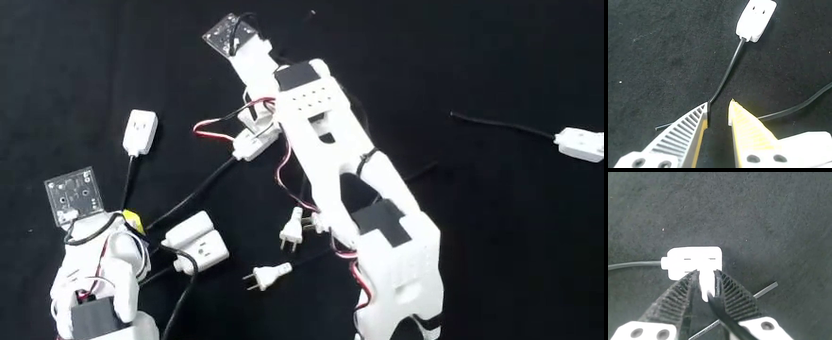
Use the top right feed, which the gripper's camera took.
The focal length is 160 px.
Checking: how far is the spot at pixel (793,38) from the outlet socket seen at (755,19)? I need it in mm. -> 53 mm
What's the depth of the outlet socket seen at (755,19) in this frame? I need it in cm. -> 17.3 cm
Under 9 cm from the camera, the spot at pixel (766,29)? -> no
